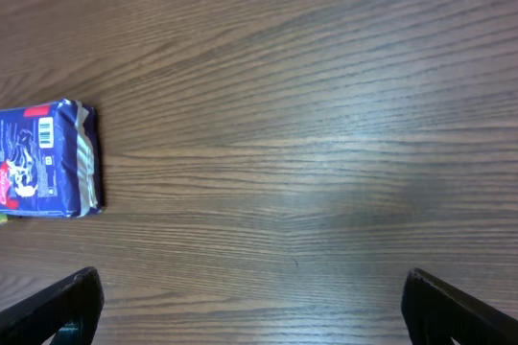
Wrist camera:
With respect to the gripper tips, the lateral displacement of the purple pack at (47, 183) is 23 cm left.
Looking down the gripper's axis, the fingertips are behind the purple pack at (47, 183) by 23 cm.
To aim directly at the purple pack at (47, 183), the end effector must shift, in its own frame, down.
